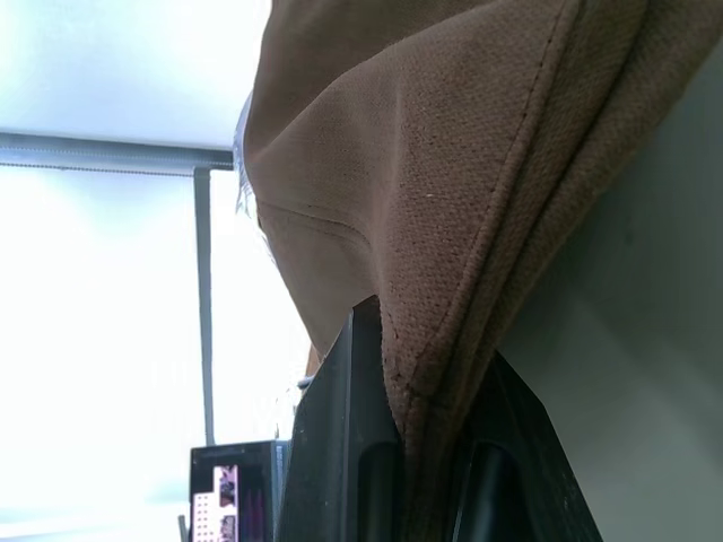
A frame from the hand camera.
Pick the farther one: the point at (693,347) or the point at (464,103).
point at (693,347)
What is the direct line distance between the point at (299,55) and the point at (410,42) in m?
0.077
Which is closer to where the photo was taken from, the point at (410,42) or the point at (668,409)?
point at (410,42)
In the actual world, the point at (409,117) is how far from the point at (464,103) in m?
0.010
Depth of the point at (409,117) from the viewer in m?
0.067
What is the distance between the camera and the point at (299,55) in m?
0.140
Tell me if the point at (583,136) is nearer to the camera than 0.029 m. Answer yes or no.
no
